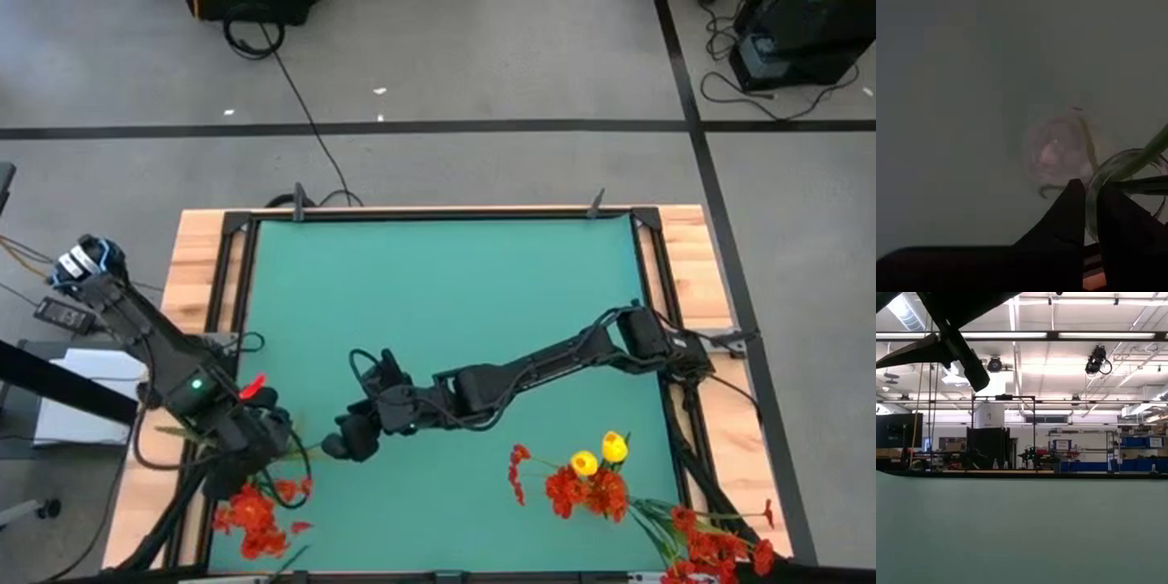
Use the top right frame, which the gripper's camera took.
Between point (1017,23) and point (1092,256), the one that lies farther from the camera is point (1092,256).
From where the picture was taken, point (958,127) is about 8 in away.
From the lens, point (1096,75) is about 7 in away.
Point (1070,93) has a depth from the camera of 8 in.
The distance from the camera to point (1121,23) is 7 in.
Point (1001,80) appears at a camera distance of 7 in.
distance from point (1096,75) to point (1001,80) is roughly 3 in
